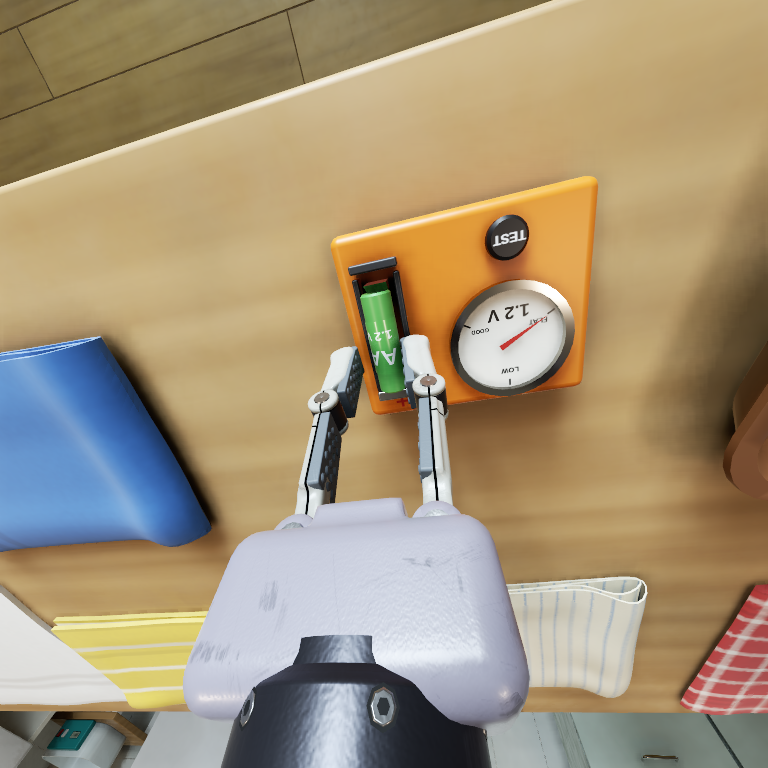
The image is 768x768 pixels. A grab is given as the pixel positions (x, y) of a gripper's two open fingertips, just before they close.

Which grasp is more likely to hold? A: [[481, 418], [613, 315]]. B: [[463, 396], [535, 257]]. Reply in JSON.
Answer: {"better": "B", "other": "slips"}

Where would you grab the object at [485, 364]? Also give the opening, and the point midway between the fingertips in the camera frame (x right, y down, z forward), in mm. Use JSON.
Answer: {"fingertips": [[450, 392], [579, 275]], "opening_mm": 82, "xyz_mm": [64, -23, 147]}

